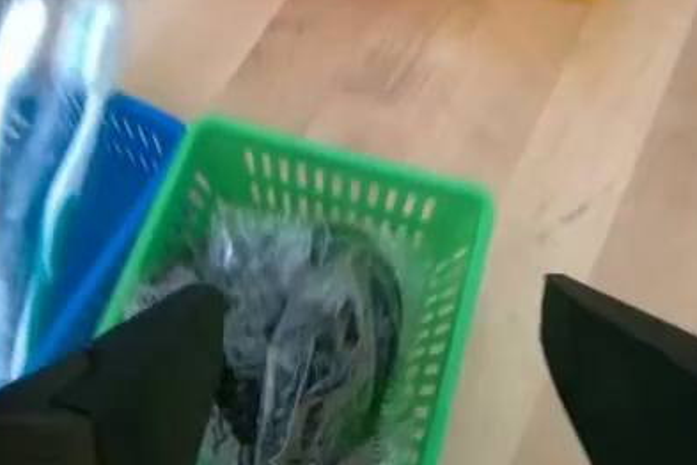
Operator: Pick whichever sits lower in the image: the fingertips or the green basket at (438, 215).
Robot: the fingertips
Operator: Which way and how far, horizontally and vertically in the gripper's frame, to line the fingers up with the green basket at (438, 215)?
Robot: 29 millimeters right, 22 millimeters down
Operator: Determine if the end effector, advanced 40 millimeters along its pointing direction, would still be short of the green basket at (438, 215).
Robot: yep
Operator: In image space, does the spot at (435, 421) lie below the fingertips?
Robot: yep
